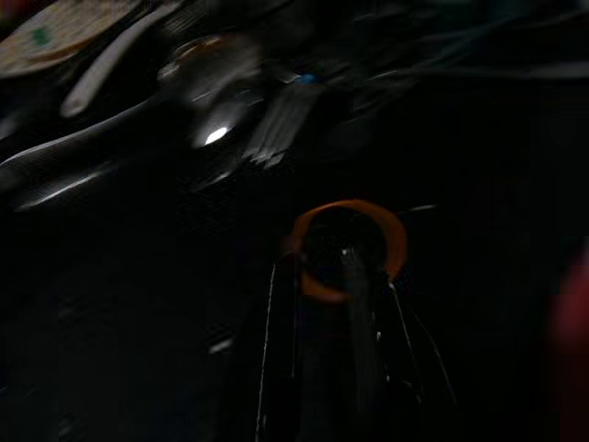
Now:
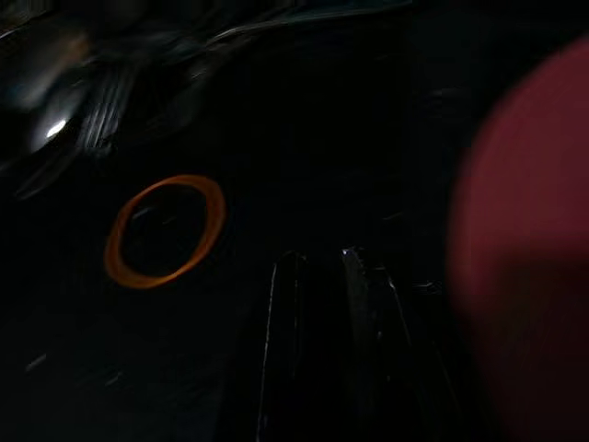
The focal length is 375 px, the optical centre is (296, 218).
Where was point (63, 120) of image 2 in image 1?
[225, 123]
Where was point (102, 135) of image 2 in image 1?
[265, 146]
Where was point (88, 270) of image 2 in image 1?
[263, 279]
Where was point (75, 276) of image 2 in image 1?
[249, 282]
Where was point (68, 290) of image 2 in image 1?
[243, 294]
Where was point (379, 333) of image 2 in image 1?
on the gripper
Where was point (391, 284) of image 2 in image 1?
on the gripper
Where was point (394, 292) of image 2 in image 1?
on the gripper
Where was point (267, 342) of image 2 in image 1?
on the gripper
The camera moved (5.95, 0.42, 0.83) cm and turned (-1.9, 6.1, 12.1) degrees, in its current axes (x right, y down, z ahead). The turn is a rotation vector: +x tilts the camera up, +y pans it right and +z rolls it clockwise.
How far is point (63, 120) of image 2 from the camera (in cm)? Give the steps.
In image 1: (225, 123)
Lens distortion: small
Without the rotation = (225, 123) rotated by (1.9, -6.1, -12.1) degrees = (161, 129)
Shift in x = 161 - 63 = 98 px
Pixels from centre = 161 - 296 = -135 px
Depth = (focal length × move right - pixels from centre × move ahead) / shift = (375 × 5.95 - (-135) × 0.83) / 98 = (2231.25 - (-112.05)) / 98 = 2343.3 / 98 = 23.9 cm
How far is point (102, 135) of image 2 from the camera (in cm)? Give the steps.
In image 1: (265, 146)
Lens distortion: small
Without the rotation = (265, 146) rotated by (1.9, -6.1, -12.1) degrees = (208, 144)
Shift in x = 208 - 102 = 106 px
Pixels from centre = 208 - 296 = -88 px
Depth = (focal length × move right - pixels from centre × move ahead) / shift = (375 × 5.95 - (-88) × 0.83) / 106 = (2231.25 - (-73.04)) / 106 = 2304.29 / 106 = 21.7 cm
